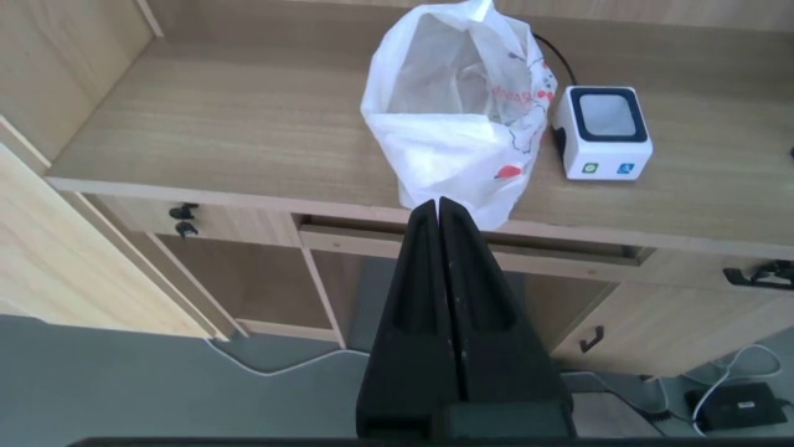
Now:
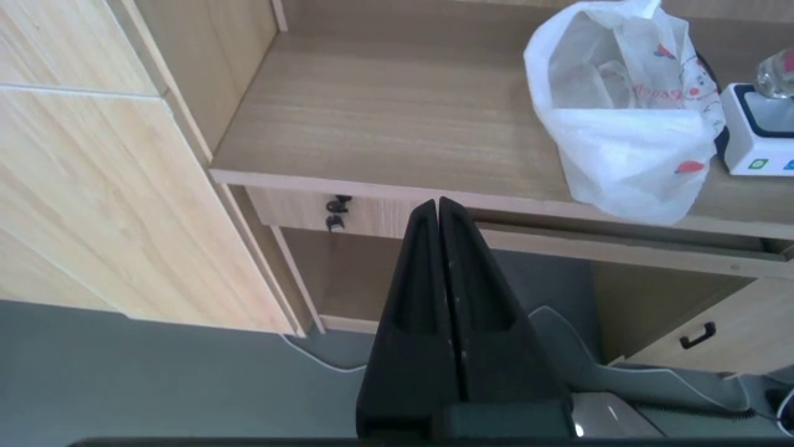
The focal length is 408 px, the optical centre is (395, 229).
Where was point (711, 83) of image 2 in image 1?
[556, 86]
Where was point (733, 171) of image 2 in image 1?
[569, 176]
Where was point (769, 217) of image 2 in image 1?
[598, 222]
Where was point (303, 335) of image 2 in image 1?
[225, 339]
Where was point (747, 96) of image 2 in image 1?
[583, 99]
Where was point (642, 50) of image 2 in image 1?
[497, 52]
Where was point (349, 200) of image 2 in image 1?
[195, 207]
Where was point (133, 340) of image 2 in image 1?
[57, 345]
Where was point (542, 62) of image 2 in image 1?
[393, 66]
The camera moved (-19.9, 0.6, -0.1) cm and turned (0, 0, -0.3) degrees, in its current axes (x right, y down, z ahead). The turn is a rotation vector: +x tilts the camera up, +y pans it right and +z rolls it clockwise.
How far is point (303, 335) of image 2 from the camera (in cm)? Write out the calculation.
Match in image 1: (225, 339)
Lens distortion: small
Corrected for the turn = (225, 339) rotated by (0, 0, 0.3) degrees = (224, 338)
Parallax in x = 224 - 303 = -79 px
Pixels from centre = 224 - 395 = -171 px
Depth = (focal length × move right - pixels from centre × move ahead) / parallax = (408 × (-19.9) - (-171) × (-0.1)) / (-79) = (-8119.2 - 17.1) / (-79) = -8136.3 / (-79) = 103.0 cm
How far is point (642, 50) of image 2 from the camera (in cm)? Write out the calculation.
Match in image 1: (497, 52)
Lens distortion: small
Corrected for the turn = (497, 52) rotated by (0, 0, 0.3) degrees = (498, 53)
Parallax in x = 498 - 642 = -144 px
Pixels from centre = 498 - 395 = 103 px
Depth = (focal length × move right - pixels from centre × move ahead) / parallax = (408 × (-19.9) - 103 × (-0.1)) / (-144) = (-8119.2 - (-10.3)) / (-144) = -8108.9 / (-144) = 56.3 cm
